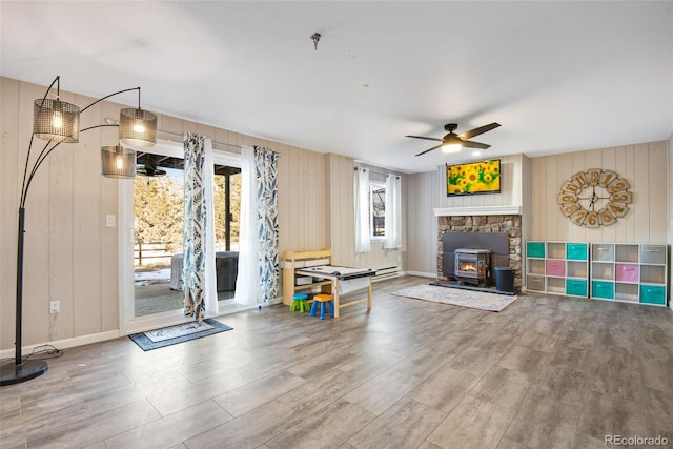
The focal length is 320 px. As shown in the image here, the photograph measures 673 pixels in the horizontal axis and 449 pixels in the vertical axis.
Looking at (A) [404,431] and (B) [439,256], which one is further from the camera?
(B) [439,256]

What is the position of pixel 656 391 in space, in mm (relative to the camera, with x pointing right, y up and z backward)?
(2377, -1241, -2365)

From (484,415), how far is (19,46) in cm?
433

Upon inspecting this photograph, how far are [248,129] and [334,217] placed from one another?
2231 mm

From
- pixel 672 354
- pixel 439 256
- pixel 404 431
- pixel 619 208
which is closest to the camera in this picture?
pixel 404 431

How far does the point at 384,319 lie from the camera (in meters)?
4.27

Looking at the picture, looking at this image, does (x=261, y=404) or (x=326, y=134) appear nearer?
(x=261, y=404)

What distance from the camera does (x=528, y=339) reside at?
3.51 metres

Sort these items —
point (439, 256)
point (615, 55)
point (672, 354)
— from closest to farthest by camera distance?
point (615, 55), point (672, 354), point (439, 256)

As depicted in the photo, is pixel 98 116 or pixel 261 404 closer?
pixel 261 404

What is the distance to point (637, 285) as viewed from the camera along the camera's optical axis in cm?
524

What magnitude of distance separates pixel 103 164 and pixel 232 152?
5.67 ft

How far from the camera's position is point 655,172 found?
5180mm

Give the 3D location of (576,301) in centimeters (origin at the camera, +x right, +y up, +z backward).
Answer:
(399, -128, -530)

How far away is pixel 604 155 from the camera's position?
18.4 ft

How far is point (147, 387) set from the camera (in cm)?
248

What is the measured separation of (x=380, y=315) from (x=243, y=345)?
1.92m

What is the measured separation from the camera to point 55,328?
3.18 metres

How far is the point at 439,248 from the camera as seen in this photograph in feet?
23.2

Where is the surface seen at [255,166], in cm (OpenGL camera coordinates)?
(-122, 86, -475)

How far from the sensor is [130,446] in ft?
5.92

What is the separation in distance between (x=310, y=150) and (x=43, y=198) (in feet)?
12.1

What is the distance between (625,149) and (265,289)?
254 inches
